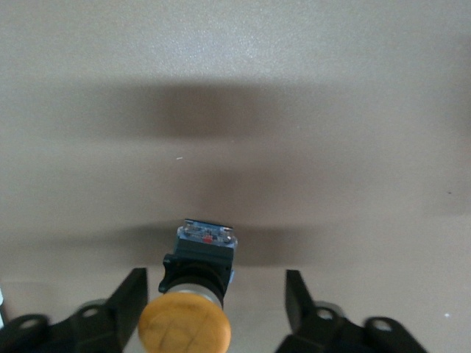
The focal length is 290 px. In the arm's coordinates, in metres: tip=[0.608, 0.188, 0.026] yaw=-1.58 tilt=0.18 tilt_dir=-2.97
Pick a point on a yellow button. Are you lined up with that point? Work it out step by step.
Yellow button: pixel (185, 328)
Spot straight below the gripper: (218, 281)
Error right in the picture ≈ -0.012 m
Error up in the picture ≈ 0.014 m (as if seen from straight overhead; perspective puts the point's pixel below the landing spot)
Picture right, in the arm's axes = (cos(yaw), sin(yaw)) = (cos(-1.58), sin(-1.58)) = (-0.009, -1.000)
Picture up, in the arm's axes = (-sin(yaw), cos(yaw)) = (1.000, -0.009)
Move = error right · picture right + error up · picture up = -0.012 · (-0.009, -1.000) + 0.014 · (1.000, -0.009) = (0.014, 0.012) m
New position = tip + move = (0.608, 0.188) + (0.014, 0.012) = (0.622, 0.200) m
Distance to move = √(0.014² + 0.012²) = 0.018 m
Lined up (within 0.02 m)? 0.018 < 0.02, so yes
